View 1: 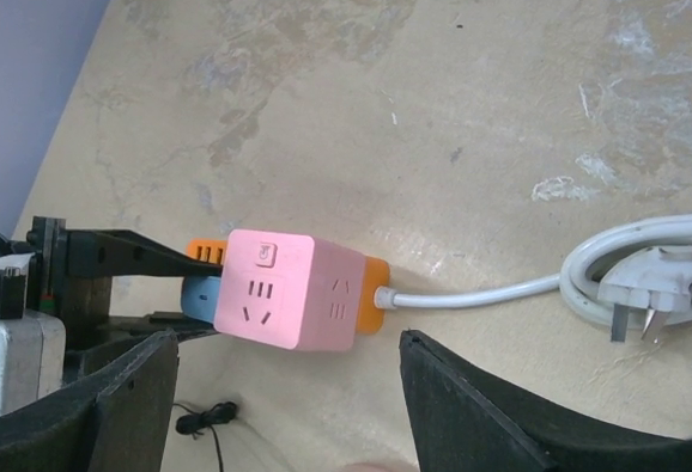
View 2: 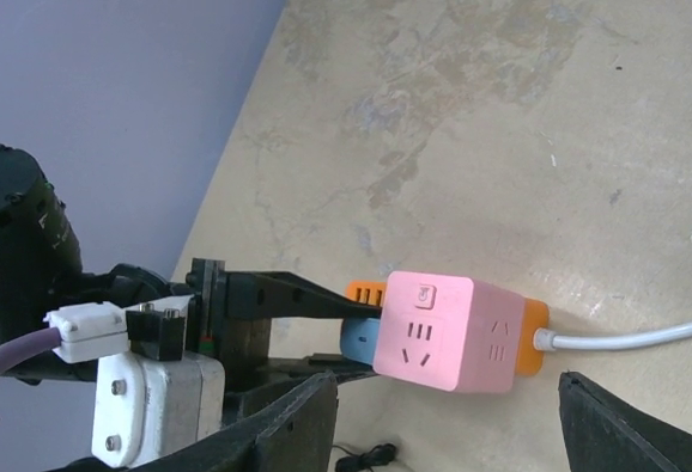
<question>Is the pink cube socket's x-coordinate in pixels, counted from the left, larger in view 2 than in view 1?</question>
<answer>yes</answer>
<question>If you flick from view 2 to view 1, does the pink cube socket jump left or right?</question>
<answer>left</answer>
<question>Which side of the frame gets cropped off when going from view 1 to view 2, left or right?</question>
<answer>right</answer>
